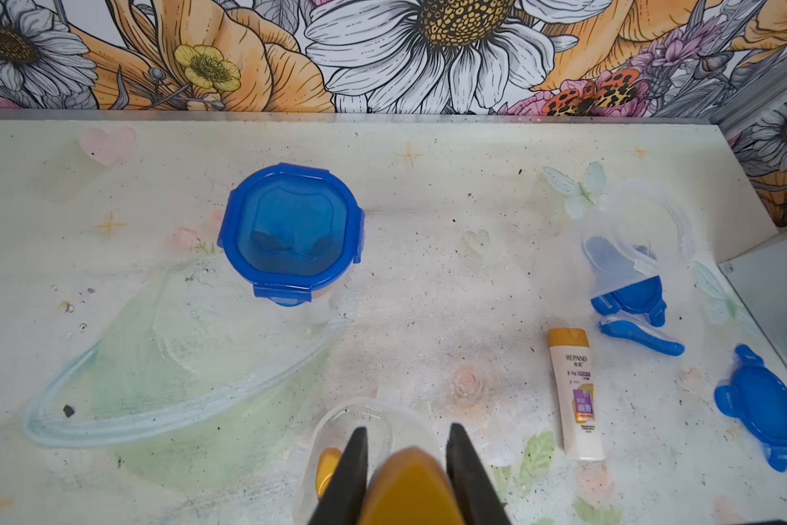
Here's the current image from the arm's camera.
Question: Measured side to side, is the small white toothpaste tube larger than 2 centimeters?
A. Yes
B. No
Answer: A

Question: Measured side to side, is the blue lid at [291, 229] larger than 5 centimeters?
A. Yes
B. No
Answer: A

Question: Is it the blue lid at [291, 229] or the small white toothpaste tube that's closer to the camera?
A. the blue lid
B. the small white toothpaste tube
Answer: A

